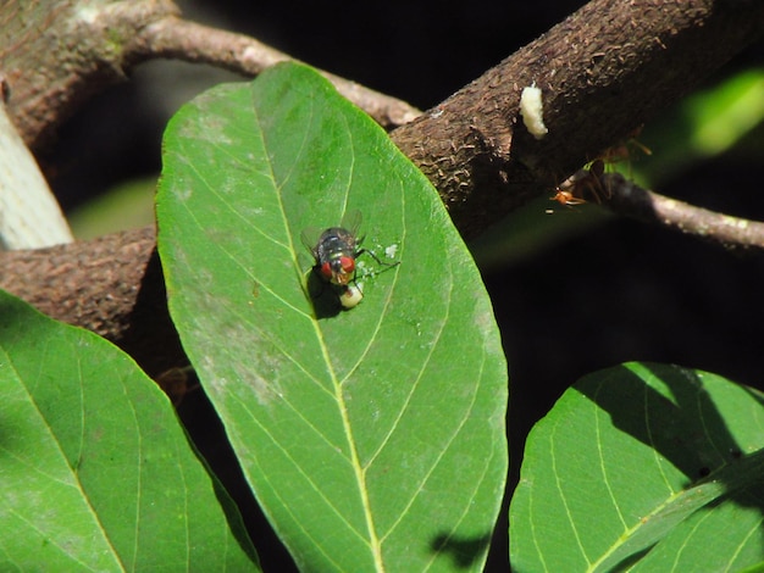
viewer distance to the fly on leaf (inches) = 6.3
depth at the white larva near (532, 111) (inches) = 6.4
